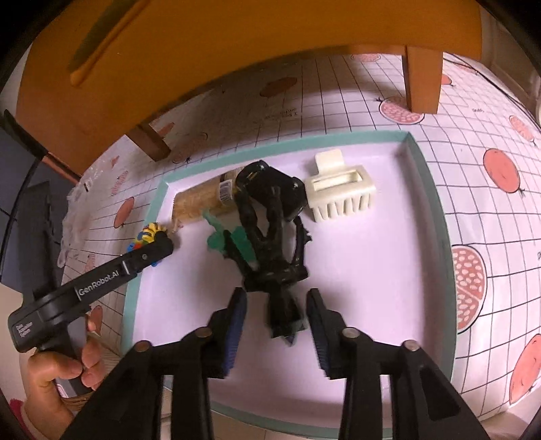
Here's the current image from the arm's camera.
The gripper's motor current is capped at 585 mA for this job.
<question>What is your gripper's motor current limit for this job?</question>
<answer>My gripper's motor current limit is 585 mA.</answer>
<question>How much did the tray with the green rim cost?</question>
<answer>I can't tell its price from the photo.</answer>
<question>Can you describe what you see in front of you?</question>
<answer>A black gripper is over a white tray with a green rim that holds a few small objects, on a cloth with a cracked-line and spot pattern, while a hand holds a black handle at the left.</answer>
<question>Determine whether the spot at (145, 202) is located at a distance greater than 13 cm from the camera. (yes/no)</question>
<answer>Yes</answer>
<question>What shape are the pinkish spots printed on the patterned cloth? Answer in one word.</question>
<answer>Round</answer>
